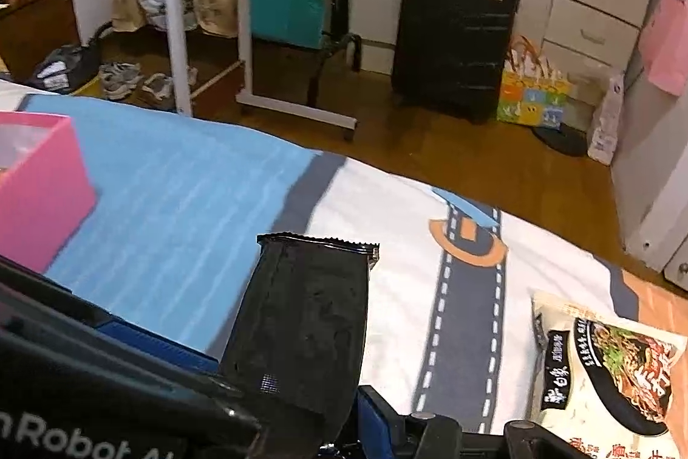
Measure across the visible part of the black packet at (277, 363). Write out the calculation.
Physical size ≈ 4.8 cm
Endpoints: (220, 362), (361, 366)
Size in the image = √((361 − 220)² + (366 − 362)²) = 141 px
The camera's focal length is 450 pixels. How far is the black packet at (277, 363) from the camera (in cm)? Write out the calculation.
Distance from the camera = focal length × physical size / size in the image = 450 × 4.8 / 141 = 15.3 cm
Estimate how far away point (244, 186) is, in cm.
45.1
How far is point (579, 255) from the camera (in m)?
0.398
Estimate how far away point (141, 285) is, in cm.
37.4
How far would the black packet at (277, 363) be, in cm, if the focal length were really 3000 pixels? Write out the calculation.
Distance from the camera = focal length × physical size / size in the image = 3000 × 4.8 / 141 = 102.1 cm
